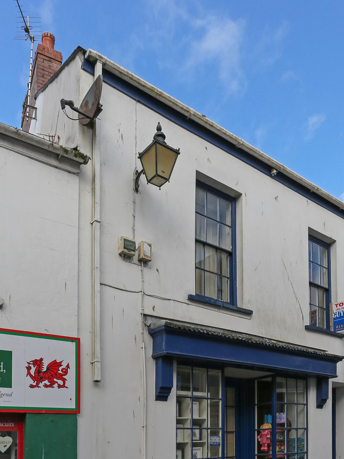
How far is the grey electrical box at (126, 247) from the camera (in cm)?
757.0
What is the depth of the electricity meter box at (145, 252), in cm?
780.9
